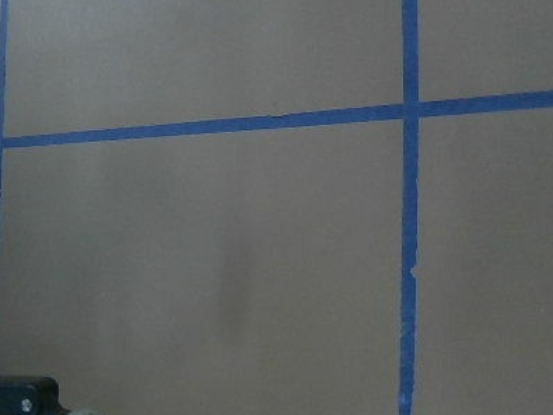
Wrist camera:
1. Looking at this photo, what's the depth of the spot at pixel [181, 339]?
About 50.0 centimeters from the camera.
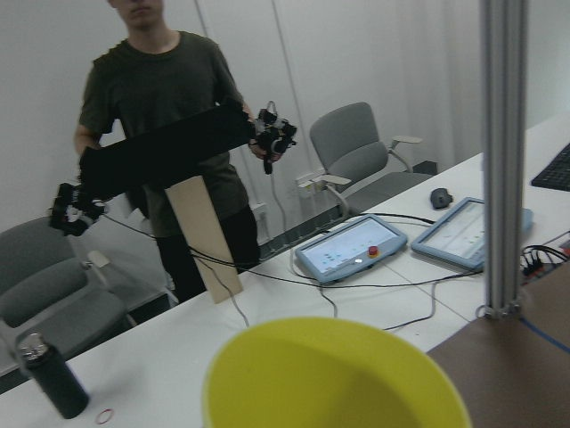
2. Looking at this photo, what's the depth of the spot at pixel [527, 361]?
About 67.7 centimeters from the camera.
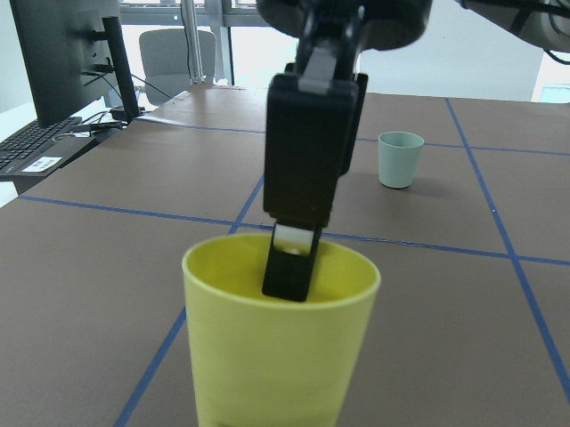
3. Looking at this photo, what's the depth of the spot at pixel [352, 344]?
About 20.0 centimeters from the camera.
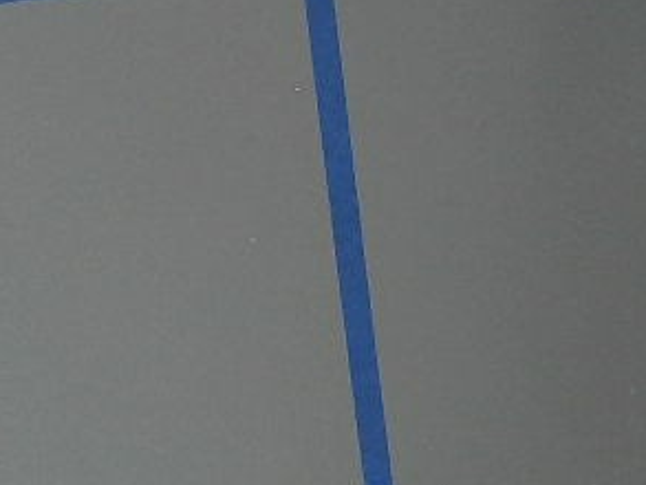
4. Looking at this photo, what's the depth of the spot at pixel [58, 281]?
About 36.0 centimeters from the camera.
